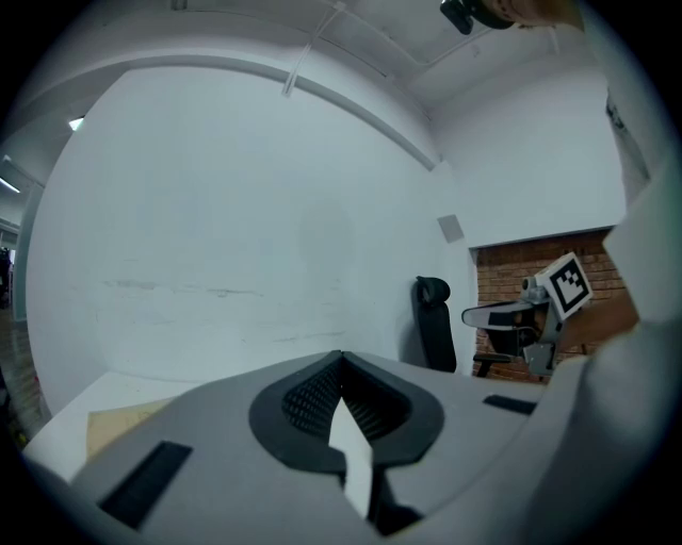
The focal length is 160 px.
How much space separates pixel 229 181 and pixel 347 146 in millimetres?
617

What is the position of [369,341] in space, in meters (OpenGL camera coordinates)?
(0.125, -0.312, -0.692)

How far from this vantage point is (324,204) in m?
0.62

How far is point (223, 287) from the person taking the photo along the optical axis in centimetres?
41.9

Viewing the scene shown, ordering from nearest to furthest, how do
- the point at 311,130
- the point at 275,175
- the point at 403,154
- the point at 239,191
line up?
the point at 239,191
the point at 275,175
the point at 311,130
the point at 403,154

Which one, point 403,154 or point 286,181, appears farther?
point 403,154

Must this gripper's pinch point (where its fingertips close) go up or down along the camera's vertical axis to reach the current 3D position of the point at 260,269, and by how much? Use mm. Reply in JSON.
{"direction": "up", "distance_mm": 63}

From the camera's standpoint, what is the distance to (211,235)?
0.41 metres

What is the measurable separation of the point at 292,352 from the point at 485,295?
1508 millimetres

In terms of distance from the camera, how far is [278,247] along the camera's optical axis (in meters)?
0.52

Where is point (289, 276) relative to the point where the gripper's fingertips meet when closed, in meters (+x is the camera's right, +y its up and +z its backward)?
(-0.186, 0.042, -0.421)

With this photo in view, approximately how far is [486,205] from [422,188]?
0.55 meters

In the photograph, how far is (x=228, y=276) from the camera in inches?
16.92

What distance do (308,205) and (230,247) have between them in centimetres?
31.7

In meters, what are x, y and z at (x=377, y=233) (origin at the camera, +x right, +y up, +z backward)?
(0.179, 0.194, -0.772)

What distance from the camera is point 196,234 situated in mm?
382

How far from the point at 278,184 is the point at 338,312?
21.15 inches

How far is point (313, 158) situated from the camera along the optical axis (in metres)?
0.61

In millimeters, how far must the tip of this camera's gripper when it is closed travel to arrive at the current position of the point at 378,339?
690

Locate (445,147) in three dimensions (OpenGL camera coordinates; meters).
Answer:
(1.075, 1.297, -1.233)

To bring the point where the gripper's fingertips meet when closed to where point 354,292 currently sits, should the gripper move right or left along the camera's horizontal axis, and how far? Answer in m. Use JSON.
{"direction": "right", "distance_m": 0.045}

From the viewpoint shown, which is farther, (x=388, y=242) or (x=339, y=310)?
(x=388, y=242)

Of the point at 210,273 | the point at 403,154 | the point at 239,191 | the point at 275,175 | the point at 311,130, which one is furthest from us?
the point at 403,154

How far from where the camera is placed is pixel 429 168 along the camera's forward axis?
1.22 meters

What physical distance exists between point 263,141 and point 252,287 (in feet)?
1.89

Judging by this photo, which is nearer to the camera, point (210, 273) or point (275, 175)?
point (210, 273)

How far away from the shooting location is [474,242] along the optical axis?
105.6 cm
